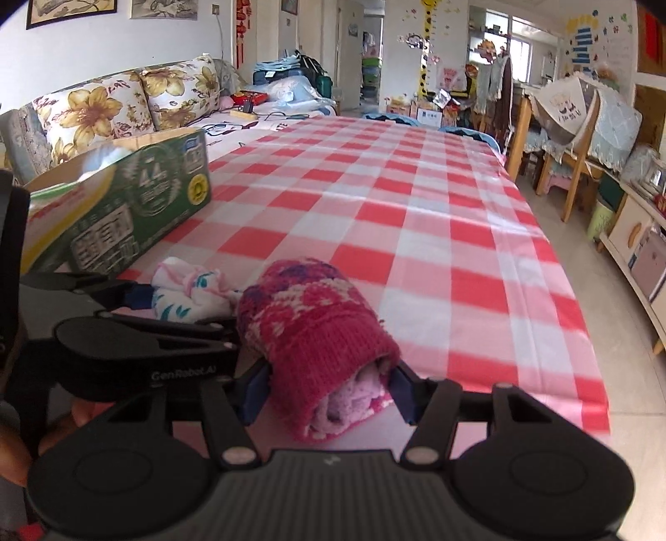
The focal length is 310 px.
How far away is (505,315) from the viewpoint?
0.749 ft

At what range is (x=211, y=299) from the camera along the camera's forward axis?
17.4cm

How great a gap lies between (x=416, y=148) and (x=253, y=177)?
1.259ft

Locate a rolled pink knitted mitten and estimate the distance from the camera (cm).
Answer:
[312,333], 11.9 cm

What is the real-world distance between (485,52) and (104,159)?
5082 millimetres

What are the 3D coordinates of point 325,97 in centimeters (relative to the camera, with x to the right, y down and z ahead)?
(-3.9, -127.2, 174.0)

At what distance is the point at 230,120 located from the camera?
4.127 ft

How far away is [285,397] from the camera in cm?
11.4

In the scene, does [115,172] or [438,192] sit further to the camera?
[438,192]

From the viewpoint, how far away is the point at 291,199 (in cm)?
37.7

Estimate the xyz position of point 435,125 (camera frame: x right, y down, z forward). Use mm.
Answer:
(1294, -2082, 3324)

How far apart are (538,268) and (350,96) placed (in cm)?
478.6

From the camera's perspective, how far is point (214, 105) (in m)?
1.382

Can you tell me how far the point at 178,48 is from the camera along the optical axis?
1.251 m

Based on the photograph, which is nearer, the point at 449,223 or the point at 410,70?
the point at 449,223

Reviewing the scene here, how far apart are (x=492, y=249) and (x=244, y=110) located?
1.503 meters

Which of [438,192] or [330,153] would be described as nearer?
[438,192]

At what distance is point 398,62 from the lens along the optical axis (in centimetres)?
315.6
